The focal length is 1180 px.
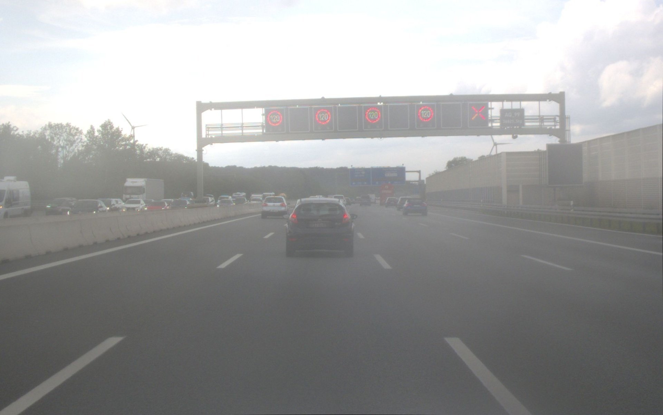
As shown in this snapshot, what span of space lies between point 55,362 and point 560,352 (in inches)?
192

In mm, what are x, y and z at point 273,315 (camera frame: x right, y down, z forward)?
(-717, 1423, 15130)

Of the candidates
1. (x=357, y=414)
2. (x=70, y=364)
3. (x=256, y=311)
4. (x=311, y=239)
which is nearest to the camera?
(x=357, y=414)

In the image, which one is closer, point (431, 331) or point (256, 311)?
point (431, 331)

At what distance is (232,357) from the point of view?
11175mm

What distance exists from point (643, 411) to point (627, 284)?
40.9ft

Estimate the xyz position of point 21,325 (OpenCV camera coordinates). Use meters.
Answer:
(-3.60, 1.42, 13.85)

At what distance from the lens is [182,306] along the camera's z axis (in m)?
16.4

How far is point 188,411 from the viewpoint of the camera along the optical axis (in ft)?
27.5

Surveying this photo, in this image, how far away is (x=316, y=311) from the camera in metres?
15.5

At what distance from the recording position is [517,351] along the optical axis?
1170 cm

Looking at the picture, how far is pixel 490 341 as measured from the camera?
12.3m

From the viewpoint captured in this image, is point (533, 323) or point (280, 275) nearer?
point (533, 323)

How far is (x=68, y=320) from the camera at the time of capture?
1432 cm

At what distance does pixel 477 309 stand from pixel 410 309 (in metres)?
0.92

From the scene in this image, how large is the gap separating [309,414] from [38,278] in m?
14.0

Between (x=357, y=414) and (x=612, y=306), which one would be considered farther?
(x=612, y=306)

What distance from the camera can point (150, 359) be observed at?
35.7ft

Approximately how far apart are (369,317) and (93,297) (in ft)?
15.7

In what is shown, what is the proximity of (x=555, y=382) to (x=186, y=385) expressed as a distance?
3.03 m

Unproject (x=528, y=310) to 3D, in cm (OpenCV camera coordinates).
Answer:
(270, 143, 1601)

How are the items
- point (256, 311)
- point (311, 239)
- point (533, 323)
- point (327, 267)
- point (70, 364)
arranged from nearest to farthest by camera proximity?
point (70, 364), point (533, 323), point (256, 311), point (327, 267), point (311, 239)

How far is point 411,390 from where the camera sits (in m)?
9.33
